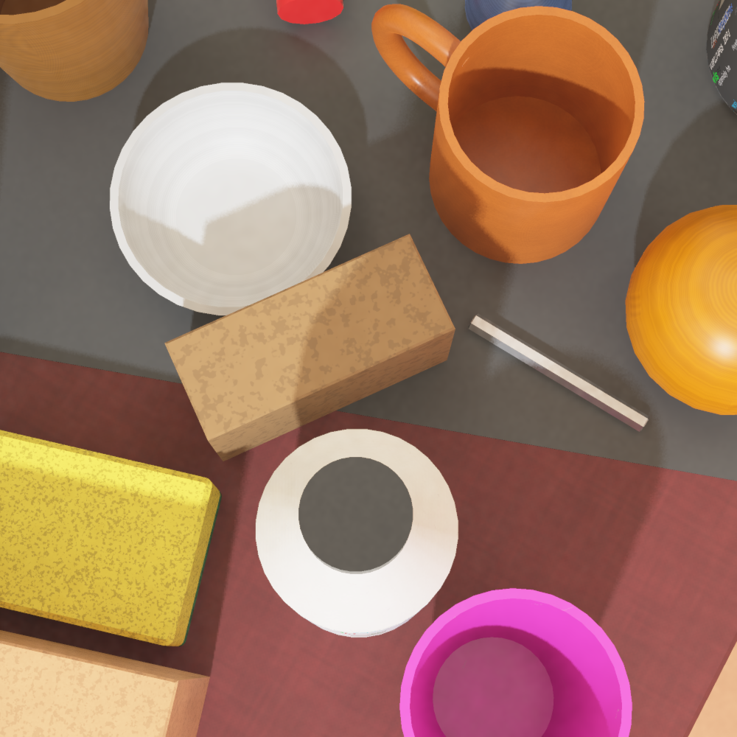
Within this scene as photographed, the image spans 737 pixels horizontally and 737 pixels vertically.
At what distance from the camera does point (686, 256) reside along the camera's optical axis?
530 millimetres

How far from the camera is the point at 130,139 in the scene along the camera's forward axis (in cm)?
57.0

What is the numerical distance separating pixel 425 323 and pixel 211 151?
0.397ft

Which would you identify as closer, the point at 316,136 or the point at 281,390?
the point at 281,390

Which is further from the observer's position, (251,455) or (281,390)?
(251,455)

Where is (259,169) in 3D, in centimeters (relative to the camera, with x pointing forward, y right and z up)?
(59.4, -4.1, 7.5)

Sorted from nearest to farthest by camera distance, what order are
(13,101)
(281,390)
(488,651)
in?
1. (281,390)
2. (488,651)
3. (13,101)

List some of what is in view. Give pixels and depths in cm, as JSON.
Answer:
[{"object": "bowl", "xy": [229, 197], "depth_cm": 59.2}]

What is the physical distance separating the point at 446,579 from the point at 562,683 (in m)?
0.057

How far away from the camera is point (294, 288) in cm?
53.1

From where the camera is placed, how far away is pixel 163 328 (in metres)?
0.587

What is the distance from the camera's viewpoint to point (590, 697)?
20.06 inches

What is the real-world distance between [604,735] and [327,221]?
0.210 metres

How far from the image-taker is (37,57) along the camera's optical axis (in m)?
0.537

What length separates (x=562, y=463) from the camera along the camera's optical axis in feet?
1.898

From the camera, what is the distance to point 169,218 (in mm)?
589

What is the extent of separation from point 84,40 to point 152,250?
0.083 meters

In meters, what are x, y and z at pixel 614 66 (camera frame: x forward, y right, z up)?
(0.531, 0.083, 0.101)
